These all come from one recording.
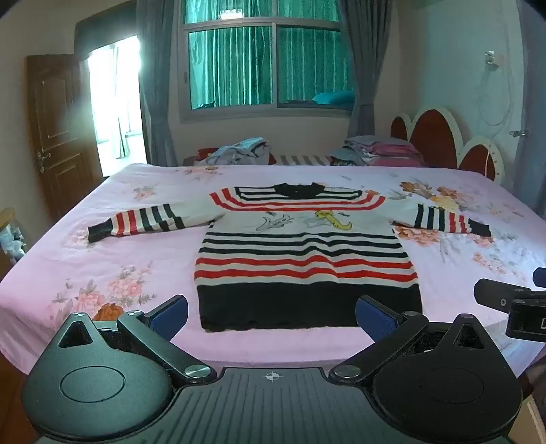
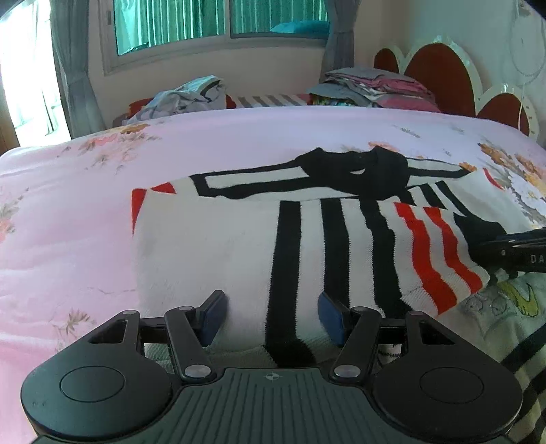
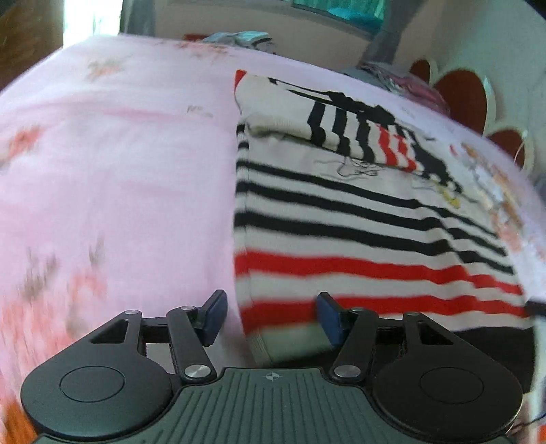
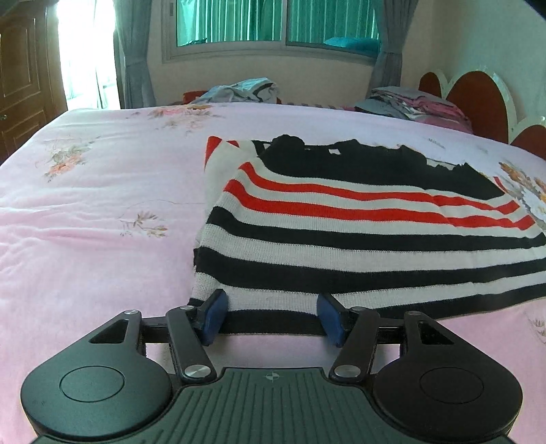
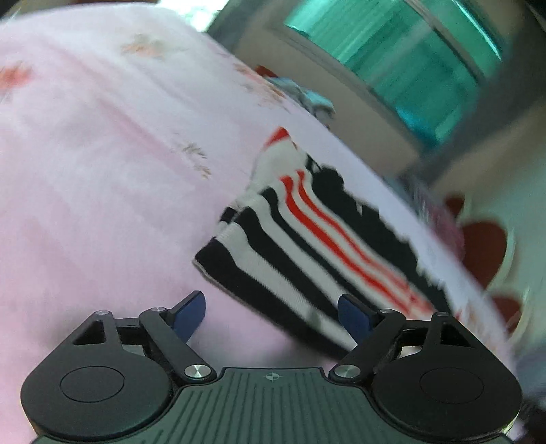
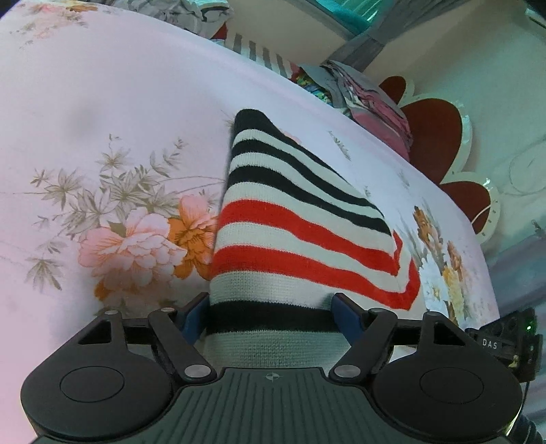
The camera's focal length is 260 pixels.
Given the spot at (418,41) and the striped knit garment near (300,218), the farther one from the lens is the spot at (418,41).
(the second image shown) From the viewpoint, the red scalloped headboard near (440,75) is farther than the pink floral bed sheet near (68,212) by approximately 83.3 centimeters.
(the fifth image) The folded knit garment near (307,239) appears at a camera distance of 23.6 centimeters.
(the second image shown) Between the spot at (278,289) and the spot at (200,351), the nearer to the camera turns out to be the spot at (200,351).
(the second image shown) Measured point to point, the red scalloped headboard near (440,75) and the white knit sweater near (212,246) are 167.9 centimeters apart.
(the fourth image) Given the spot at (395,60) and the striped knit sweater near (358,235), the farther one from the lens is the spot at (395,60).
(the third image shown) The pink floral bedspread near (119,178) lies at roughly 19.1 centimeters from the camera.
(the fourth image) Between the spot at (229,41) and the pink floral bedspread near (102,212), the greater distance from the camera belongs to the spot at (229,41).
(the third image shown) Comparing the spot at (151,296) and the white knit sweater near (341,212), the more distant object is the white knit sweater near (341,212).
